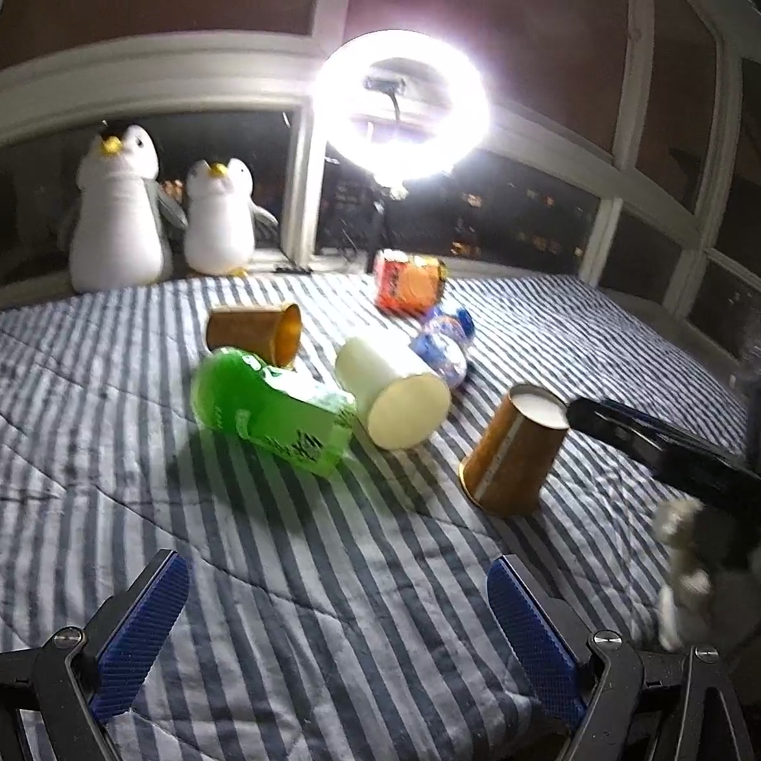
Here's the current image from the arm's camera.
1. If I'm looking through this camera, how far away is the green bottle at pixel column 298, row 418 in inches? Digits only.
10.8
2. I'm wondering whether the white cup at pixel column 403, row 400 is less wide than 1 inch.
nope
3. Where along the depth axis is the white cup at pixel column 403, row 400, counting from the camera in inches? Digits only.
12.0
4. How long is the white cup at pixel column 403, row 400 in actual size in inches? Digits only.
4.3
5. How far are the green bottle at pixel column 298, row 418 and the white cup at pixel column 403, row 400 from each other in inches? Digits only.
3.3
